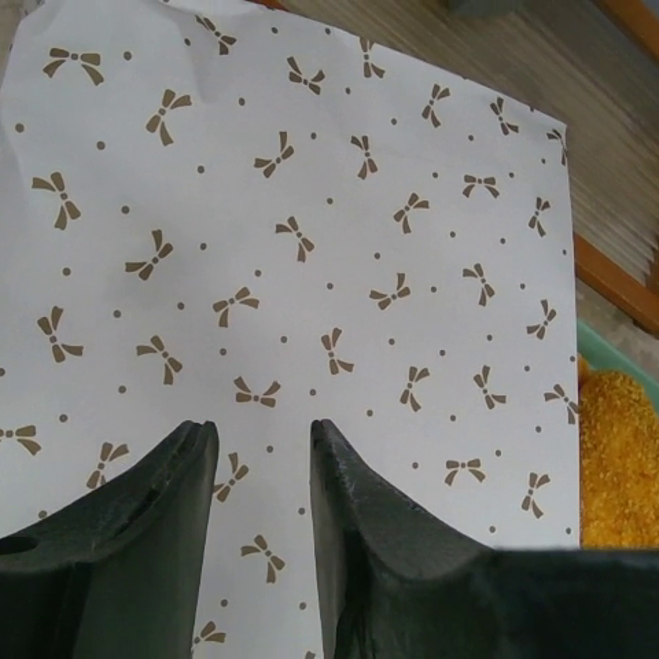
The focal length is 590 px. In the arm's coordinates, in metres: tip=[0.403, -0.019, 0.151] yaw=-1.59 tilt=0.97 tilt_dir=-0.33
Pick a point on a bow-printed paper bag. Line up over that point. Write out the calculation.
Bow-printed paper bag: pixel (267, 250)
Where the gripper would land: (149, 404)
Offset right in the picture ≈ 0.027 m
Offset up in the picture ≈ 0.061 m
Picture right, in the arm's axes = (cos(yaw), sin(yaw)) = (cos(-1.59), sin(-1.59)) = (-0.019, -1.000)
Picture up, in the arm's axes = (-sin(yaw), cos(yaw)) = (1.000, -0.019)
Move = offset right · picture right + offset up · picture up = 0.027 · (-0.019, -1.000) + 0.061 · (1.000, -0.019) = (0.060, -0.028) m
New position = tip + move = (0.403, -0.019) + (0.060, -0.028) = (0.463, -0.047) m
Length of the move = √(0.060² + (-0.028)²) = 0.066 m
Lined up already (within 0.02 m)? 0.066 ≥ 0.02, so no
